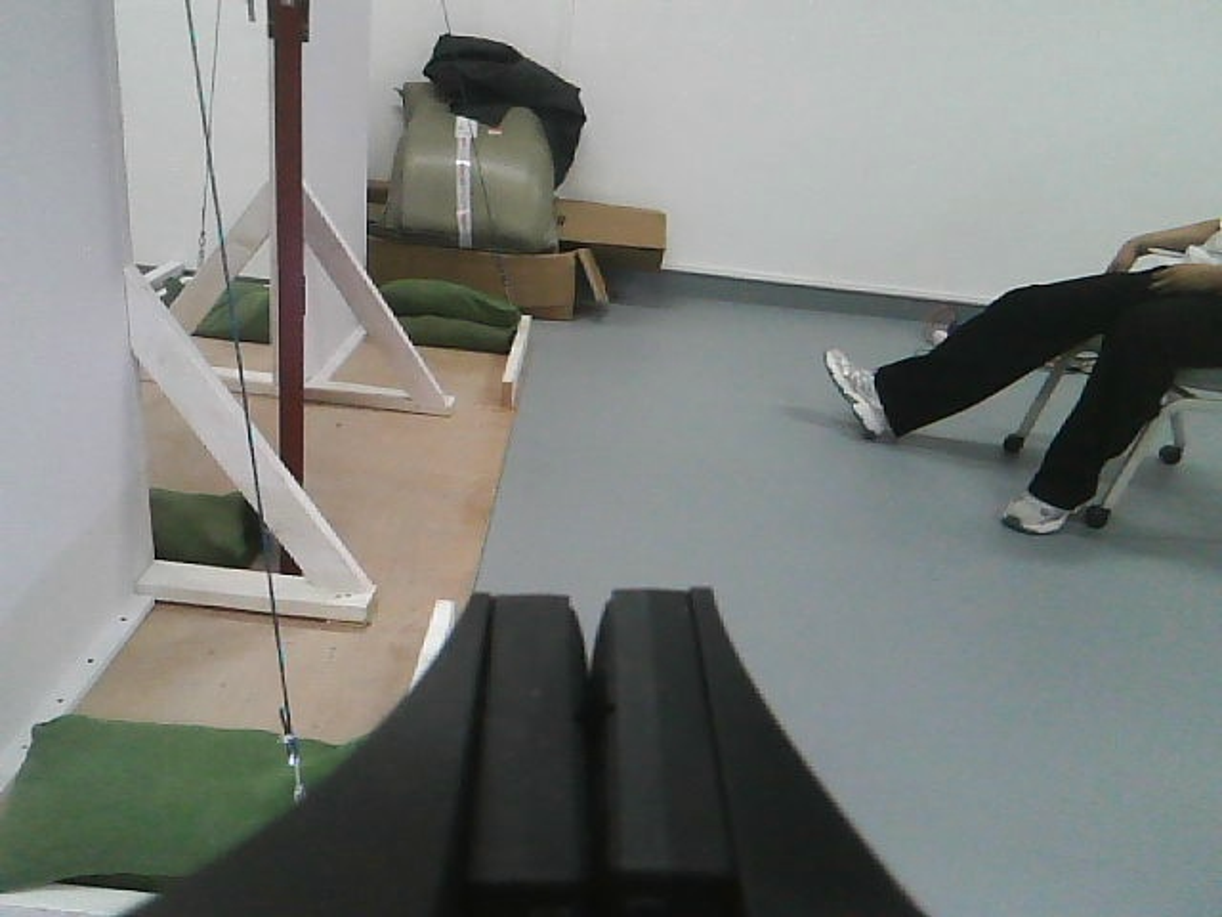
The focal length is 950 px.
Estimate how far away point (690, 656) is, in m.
0.10
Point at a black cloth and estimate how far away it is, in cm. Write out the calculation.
Pixel: (482, 75)
Edge pixels: (435, 43), (577, 144)
Size in pixels = sqrt((577 - 435)^2 + (144 - 43)^2) = 174 px
Actual size ≈ 61.3 cm
Depth = focal length * actual size / size in pixels = 950 * 61.3 / 174 = 334.7 cm
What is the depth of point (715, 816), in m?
0.08
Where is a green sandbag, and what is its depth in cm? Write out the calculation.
Pixel: (210, 530)
Edge pixels: (204, 563), (206, 494)
Size in pixels = sqrt((206 - 204)^2 + (563 - 494)^2) = 69 px
Actual size ≈ 13.0 cm
Depth = focal length * actual size / size in pixels = 950 * 13.0 / 69 = 179.0 cm
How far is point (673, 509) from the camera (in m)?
2.15
